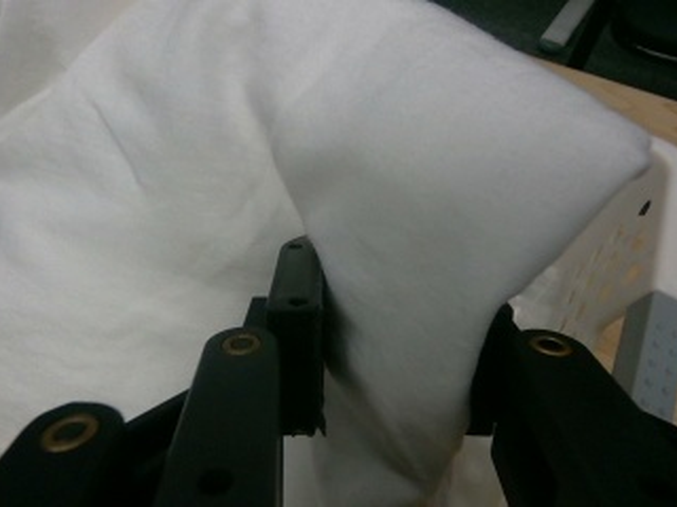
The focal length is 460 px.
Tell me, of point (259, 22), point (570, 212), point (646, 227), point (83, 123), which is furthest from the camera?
point (646, 227)

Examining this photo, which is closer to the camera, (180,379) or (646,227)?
(180,379)

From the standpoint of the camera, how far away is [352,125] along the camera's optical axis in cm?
8.4

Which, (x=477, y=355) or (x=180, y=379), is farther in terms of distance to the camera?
(x=180, y=379)

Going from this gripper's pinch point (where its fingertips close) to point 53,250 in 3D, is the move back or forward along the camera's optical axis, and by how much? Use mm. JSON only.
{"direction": "forward", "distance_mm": 25}

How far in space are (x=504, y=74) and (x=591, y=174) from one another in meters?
0.021

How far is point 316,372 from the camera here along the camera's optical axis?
3.12 inches

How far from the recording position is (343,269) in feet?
0.286

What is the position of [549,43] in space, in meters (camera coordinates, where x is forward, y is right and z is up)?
(1.300, 0.587, 0.589)

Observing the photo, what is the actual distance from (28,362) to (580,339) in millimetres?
186

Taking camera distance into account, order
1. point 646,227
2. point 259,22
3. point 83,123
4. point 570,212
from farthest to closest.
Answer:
point 646,227, point 83,123, point 259,22, point 570,212

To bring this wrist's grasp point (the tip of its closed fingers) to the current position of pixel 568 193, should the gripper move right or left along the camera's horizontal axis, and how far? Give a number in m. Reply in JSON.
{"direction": "right", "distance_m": 0.028}

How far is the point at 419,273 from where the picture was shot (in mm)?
79

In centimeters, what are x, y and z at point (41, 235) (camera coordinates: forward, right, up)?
(13.6, -9.1, 0.5)

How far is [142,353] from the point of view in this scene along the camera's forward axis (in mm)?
122

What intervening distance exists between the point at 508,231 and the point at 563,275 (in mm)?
177

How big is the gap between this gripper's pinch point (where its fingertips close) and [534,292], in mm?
146

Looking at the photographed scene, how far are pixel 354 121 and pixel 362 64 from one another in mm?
11

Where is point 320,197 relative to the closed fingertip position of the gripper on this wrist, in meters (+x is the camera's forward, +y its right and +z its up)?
(-0.022, -0.008, 0.020)

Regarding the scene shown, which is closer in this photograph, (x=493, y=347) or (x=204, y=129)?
(x=493, y=347)

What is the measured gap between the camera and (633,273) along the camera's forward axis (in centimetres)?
15.8

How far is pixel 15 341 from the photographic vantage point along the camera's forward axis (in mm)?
129

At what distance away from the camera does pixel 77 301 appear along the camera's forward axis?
128 mm

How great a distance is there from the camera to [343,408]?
0.298 ft

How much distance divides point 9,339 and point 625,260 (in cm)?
20.5

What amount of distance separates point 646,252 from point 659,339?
0.038 metres

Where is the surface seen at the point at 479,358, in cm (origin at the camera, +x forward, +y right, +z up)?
(8.0, 2.4, -1.8)
